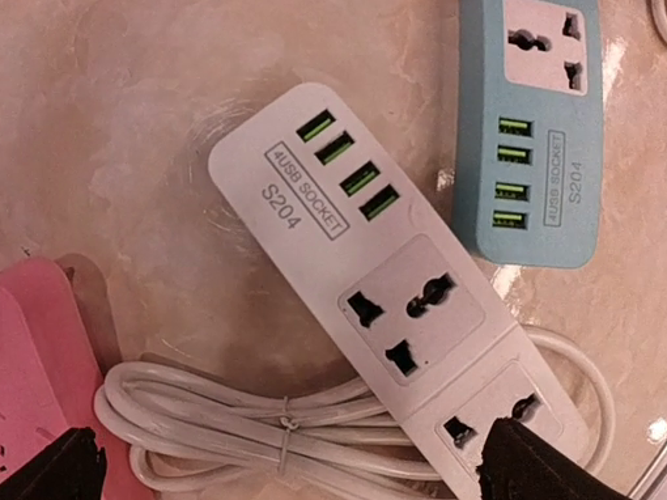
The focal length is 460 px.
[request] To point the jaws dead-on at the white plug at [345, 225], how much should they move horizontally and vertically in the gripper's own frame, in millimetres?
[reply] The sideways and vertical offset from the gripper's axis to the white plug at [345, 225] is 17 millimetres right and 27 millimetres up.
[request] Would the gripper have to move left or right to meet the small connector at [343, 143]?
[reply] I'm going with right.
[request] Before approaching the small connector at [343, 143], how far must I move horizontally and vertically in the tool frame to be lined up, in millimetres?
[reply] Move the gripper 17 millimetres right and 48 millimetres up.
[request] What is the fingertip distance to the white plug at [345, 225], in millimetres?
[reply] About 68 millimetres.
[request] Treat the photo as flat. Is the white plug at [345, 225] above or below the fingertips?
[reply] The white plug at [345, 225] appears above the fingertips in the photo.
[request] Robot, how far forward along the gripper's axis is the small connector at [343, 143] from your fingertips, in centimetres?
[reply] 7.6 centimetres forward.
